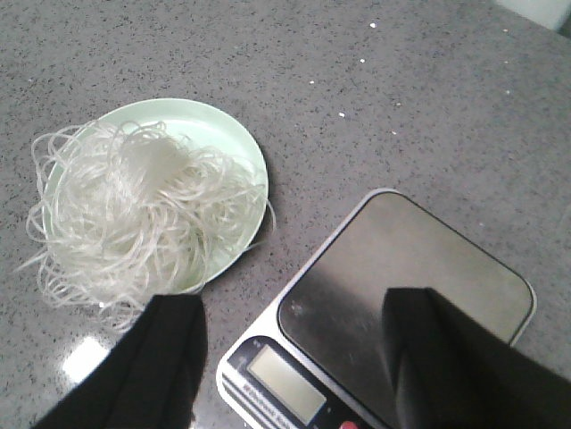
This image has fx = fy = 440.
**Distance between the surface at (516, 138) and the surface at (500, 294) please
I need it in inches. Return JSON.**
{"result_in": 6.6}

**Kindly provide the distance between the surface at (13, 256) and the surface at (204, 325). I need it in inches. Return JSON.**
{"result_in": 12.8}

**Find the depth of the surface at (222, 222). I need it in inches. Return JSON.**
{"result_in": 13.5}

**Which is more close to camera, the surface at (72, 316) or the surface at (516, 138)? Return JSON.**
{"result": "surface at (72, 316)"}

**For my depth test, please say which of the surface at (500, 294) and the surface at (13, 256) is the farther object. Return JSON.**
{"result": "surface at (13, 256)"}

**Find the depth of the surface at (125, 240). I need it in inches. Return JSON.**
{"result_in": 12.2}

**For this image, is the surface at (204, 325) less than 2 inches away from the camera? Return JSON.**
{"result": false}

